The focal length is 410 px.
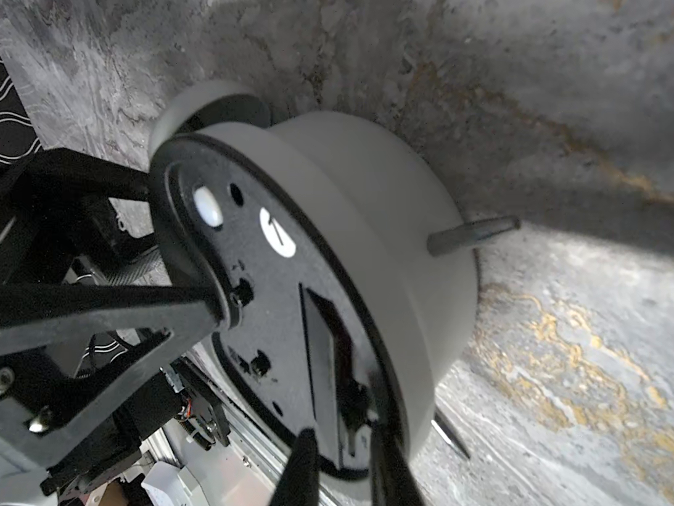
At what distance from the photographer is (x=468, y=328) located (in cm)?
13.2

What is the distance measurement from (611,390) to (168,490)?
0.929 m

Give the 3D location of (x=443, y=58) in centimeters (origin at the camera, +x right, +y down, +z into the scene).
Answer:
(2.8, -4.8, 10.5)

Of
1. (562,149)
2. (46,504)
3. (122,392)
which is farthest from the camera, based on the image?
(46,504)

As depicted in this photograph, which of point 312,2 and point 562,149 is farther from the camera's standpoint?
point 312,2

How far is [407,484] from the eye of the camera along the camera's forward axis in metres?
0.078

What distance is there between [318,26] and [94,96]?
0.254 metres

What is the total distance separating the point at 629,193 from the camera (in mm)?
90

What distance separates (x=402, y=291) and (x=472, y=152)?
1.73 inches

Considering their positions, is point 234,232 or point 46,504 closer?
point 234,232

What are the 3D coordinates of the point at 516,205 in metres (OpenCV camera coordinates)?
(0.049, -0.012, 0.110)

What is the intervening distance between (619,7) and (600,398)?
9.6 cm

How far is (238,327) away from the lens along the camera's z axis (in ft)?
0.501

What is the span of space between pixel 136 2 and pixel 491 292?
0.212m

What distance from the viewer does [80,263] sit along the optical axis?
0.202m

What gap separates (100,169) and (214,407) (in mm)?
311

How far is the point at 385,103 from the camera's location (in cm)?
12.5

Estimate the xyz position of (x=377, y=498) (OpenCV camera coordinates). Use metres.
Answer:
(0.008, 0.042, 0.081)

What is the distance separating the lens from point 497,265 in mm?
123

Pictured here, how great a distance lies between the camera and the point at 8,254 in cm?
15.8

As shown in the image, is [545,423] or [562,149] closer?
[562,149]

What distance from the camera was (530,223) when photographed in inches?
4.30

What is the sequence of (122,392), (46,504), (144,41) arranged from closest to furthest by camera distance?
(122,392)
(144,41)
(46,504)
